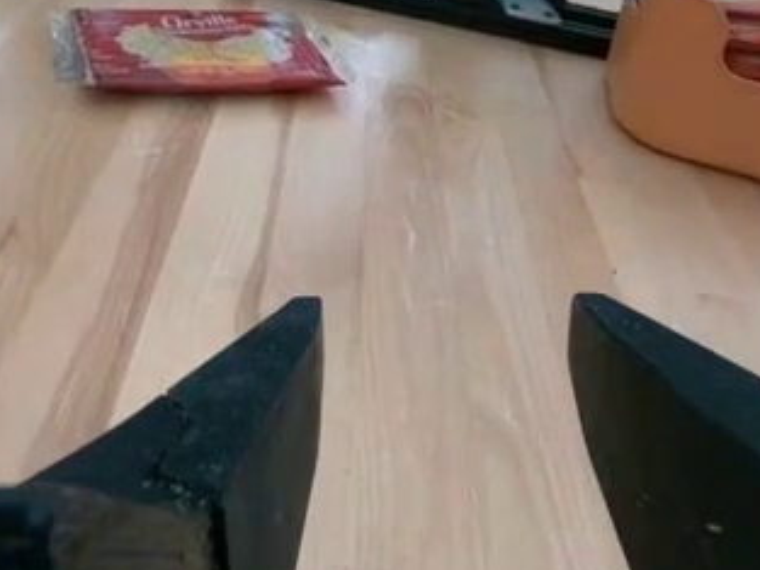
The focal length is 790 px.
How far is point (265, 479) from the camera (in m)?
0.072
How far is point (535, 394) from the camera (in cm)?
34.1
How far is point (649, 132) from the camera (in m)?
0.544
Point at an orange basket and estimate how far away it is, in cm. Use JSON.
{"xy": [707, 115], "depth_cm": 51.6}
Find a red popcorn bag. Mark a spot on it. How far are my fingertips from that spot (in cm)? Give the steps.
Where the fingertips would meet: pixel (443, 324), depth ≈ 10.9 cm
Red popcorn bag: pixel (134, 52), depth ≈ 47.3 cm
Forward = object depth - fingertip depth = 47.3 - 10.9 = 36.4 cm
Right of the fingertips ≈ -15.1 cm
Down from the fingertips ≈ -10.2 cm
Straight-line distance = sqrt(forward^2 + right^2 + down^2) = sqrt(36.4^2 + (-15.1)^2 + (-10.2)^2) = 40.7 cm
